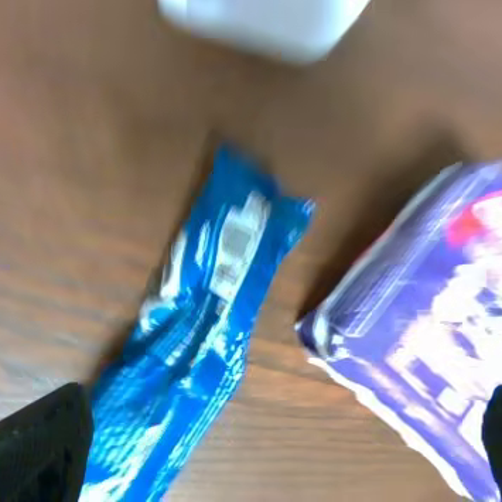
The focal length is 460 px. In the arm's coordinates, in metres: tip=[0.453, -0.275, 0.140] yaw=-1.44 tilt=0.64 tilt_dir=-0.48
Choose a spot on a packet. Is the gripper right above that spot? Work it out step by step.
Packet: at (205, 318)
Spot straight below the gripper: (181, 340)
Offset right in the image ≈ 0.009 m
Offset up in the image ≈ 0.009 m
Image right, in the arm's axes = (cos(yaw), sin(yaw)) = (cos(-1.44), sin(-1.44)) = (0.130, -0.991)
Image up, in the arm's axes = (-sin(yaw), cos(yaw)) = (0.991, 0.130)
Move = offset right × image right + offset up × image up = 0.009 × (0.130, -0.991) + 0.009 × (0.991, 0.130) = (0.010, -0.008) m
Target = tip + move = (0.453, -0.275) + (0.010, -0.008) = (0.463, -0.283) m
Length of the move = √(0.010² + (-0.008)²) = 0.013 m
Lined up (within 0.02 m)? 0.013 < 0.02, so yes
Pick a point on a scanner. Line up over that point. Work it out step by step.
Scanner: at (269, 14)
Spot straight below the gripper: (181, 340)
Offset right in the image ≈ 0.033 m
Offset up in the image ≈ 0.145 m
Image right, in the arm's axes = (cos(yaw), sin(yaw)) = (cos(-1.44), sin(-1.44)) = (0.130, -0.991)
Image up, in the arm's axes = (-sin(yaw), cos(yaw)) = (0.991, 0.130)
Move = offset right × image right + offset up × image up = 0.033 × (0.130, -0.991) + 0.145 × (0.991, 0.130) = (0.148, -0.014) m
Target = tip + move = (0.453, -0.275) + (0.148, -0.014) = (0.601, -0.289) m
Length of the move = √(0.148² + (-0.014)²) = 0.149 m
Lined up before moving (within 0.02 m)? 0.149 ≥ 0.02, so no
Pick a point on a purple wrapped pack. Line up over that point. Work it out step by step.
Purple wrapped pack: at (467, 318)
Spot straight below the gripper: (181, 340)
Offset right in the image ≈ 0.127 m
Offset up in the image ≈ 0.008 m
Image right, in the arm's axes = (cos(yaw), sin(yaw)) = (cos(-1.44), sin(-1.44)) = (0.130, -0.991)
Image up, in the arm's axes = (-sin(yaw), cos(yaw)) = (0.991, 0.130)
Move = offset right × image right + offset up × image up = 0.127 × (0.130, -0.991) + 0.008 × (0.991, 0.130) = (0.024, -0.125) m
Target = tip + move = (0.453, -0.275) + (0.024, -0.125) = (0.477, -0.400) m
Length of the move = √(0.024² + (-0.125)²) = 0.127 m
Lined up before moving (within 0.02 m)? 0.127 ≥ 0.02, so no
